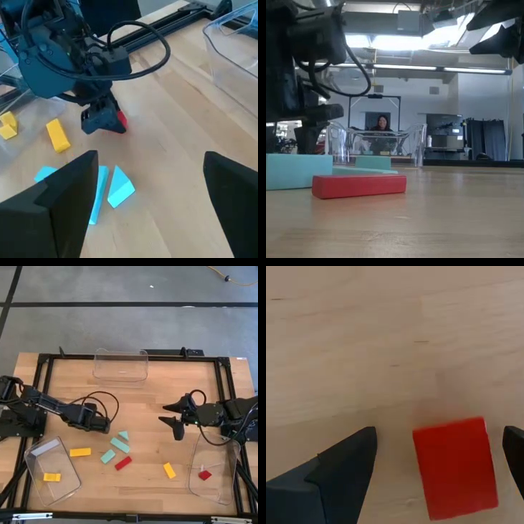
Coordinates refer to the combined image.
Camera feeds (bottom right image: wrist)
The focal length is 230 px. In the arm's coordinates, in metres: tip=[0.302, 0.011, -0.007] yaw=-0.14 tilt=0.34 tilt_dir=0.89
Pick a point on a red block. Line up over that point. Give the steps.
Red block: pixel (455, 468)
Going straight down, the gripper lands at: (435, 437)
Gap right in the image ≈ 0.001 m
Gap up in the image ≈ -0.005 m
Image right, in the arm's axes = (cos(yaw), sin(yaw)) = (cos(-0.14), sin(-0.14)) = (0.990, -0.140)
Image up, in the arm's axes = (-sin(yaw), cos(yaw)) = (0.140, 0.990)
Move = gap right * image right + gap up * image up = 0.001 * (0.990, -0.140) + (-0.005) * (0.140, 0.990) = (0.000, -0.005) m
Target = tip + move = (0.302, 0.011) + (0.000, -0.005) = (0.302, 0.006) m
Distance to move = sqrt(0.000^2 + (-0.005)^2) = 0.005 m
Lined up before moving (within 0.02 m)? 0.005 < 0.02, so yes
